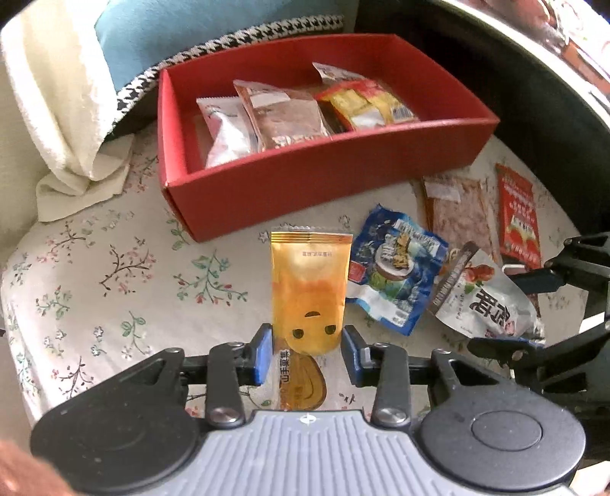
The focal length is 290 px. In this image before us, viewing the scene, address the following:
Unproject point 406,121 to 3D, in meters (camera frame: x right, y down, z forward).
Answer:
(0.092, -0.134, 0.233)

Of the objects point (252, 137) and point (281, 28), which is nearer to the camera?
point (252, 137)

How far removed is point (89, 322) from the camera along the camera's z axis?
0.170 meters

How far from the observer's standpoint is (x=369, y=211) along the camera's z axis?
0.746ft

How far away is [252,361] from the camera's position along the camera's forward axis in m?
0.097

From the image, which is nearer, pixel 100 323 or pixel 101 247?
pixel 100 323

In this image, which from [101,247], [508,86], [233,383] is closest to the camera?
[233,383]

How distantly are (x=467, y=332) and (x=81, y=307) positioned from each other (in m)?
0.294

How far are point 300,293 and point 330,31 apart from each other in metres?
0.402

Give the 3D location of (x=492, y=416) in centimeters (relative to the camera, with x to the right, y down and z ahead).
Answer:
(4.6, 3.8, 5.2)

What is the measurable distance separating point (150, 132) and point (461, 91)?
0.336m

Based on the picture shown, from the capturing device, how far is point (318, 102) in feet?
0.810

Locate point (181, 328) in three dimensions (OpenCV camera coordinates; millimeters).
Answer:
(-87, 44, 179)

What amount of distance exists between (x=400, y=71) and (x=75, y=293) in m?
0.419

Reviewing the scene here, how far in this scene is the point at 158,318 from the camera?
0.180 metres

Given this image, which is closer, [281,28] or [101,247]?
[101,247]

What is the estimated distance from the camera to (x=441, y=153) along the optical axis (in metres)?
0.214

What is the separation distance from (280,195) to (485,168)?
0.245 meters

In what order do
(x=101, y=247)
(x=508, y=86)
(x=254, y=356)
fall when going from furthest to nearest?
(x=508, y=86) → (x=101, y=247) → (x=254, y=356)

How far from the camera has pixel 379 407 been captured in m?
0.062

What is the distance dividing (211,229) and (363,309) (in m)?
0.119

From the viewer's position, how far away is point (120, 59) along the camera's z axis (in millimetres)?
163

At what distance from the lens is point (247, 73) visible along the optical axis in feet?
0.815
